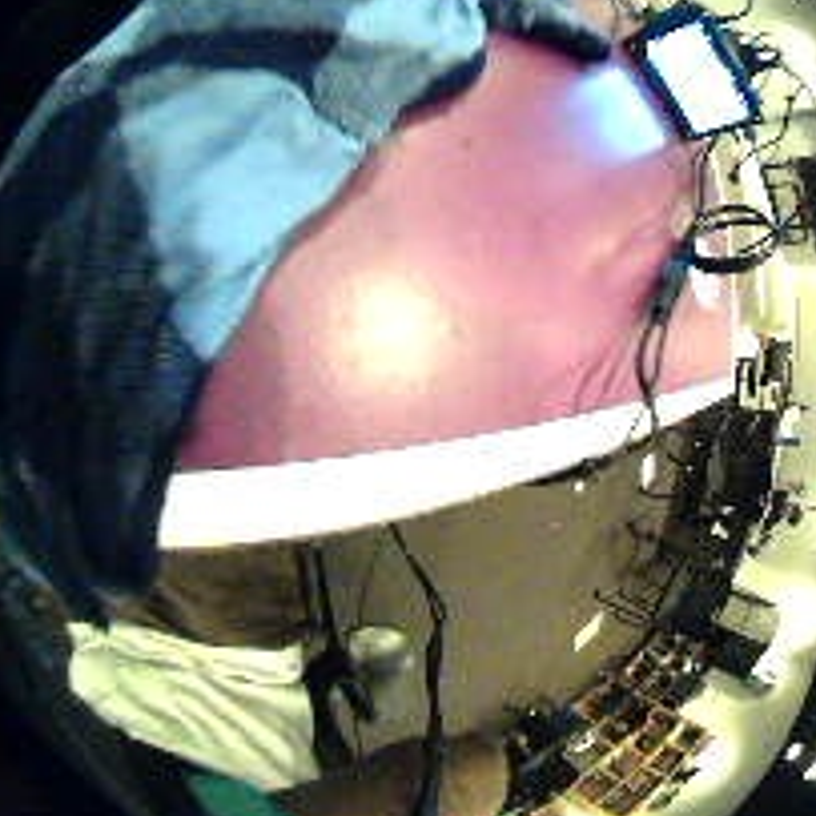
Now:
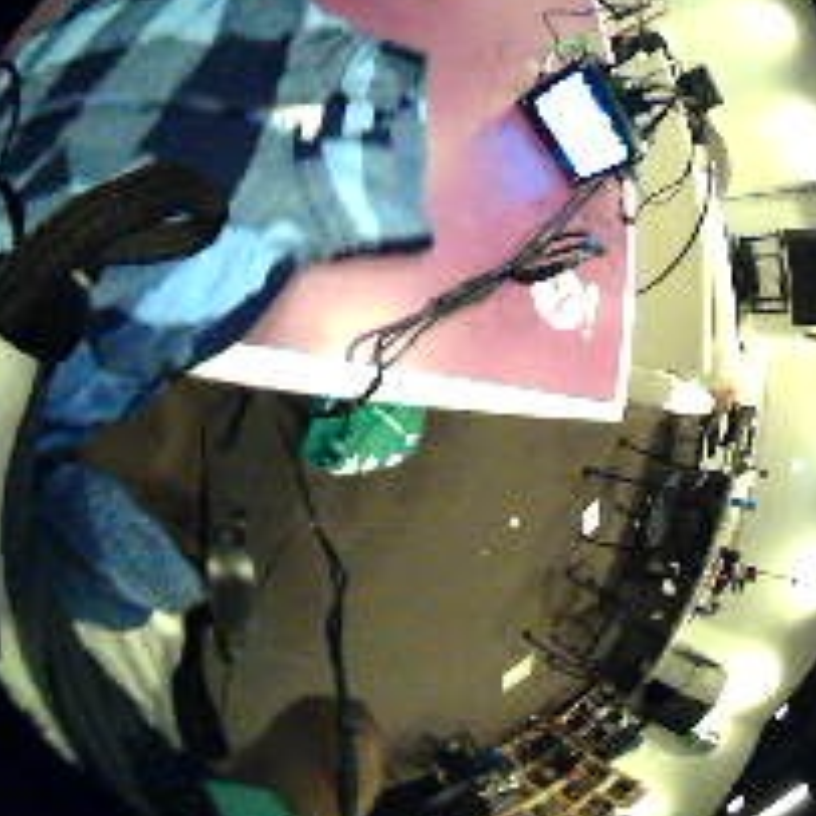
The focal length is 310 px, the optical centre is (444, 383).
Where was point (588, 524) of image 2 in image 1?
[646, 477]
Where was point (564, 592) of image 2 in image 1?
[627, 547]
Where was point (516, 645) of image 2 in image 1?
[586, 604]
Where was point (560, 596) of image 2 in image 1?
[624, 551]
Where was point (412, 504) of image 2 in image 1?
hidden
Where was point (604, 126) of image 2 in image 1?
[726, 83]
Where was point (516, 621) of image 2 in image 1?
[585, 581]
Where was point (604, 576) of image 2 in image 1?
[662, 526]
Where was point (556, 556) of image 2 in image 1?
[619, 513]
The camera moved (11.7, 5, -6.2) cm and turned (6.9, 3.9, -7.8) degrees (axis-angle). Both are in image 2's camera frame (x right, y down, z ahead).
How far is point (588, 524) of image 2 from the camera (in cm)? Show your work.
Match in image 1: (646, 477)
Lens distortion: too large to triangulate
Depth by eye ≈ 155.0 cm
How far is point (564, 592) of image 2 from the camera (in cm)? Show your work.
Match in image 1: (627, 547)
Lens distortion: too large to triangulate
Depth by eye ≈ 152.3 cm
